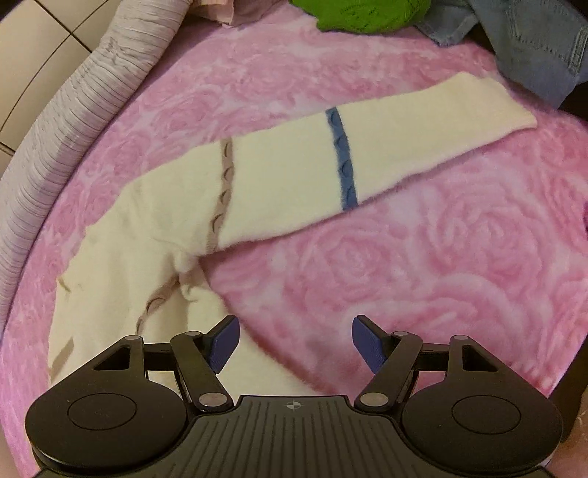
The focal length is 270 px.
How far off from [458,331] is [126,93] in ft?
2.454

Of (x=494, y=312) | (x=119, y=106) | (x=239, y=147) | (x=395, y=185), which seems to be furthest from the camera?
(x=119, y=106)

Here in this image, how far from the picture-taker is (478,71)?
0.903 feet

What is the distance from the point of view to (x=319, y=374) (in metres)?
0.252

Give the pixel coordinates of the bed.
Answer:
(422, 279)

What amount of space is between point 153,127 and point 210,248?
0.311 metres

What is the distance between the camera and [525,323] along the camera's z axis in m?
0.206

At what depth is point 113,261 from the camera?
0.362 meters

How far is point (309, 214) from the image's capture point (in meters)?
0.298

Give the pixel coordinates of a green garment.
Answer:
(360,14)

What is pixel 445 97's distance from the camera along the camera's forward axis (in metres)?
0.279

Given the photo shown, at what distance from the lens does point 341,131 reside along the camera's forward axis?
312 mm

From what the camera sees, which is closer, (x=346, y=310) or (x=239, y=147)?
(x=346, y=310)

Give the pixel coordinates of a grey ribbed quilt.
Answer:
[74,110]

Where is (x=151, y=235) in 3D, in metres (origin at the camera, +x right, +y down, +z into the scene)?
(-0.195, -0.030, 0.343)

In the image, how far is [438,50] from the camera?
0.302m

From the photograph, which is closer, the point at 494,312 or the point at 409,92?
the point at 494,312

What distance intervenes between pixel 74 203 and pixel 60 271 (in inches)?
6.02

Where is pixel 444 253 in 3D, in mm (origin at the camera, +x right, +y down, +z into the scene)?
(151, -4, 247)

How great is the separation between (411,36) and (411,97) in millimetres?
171
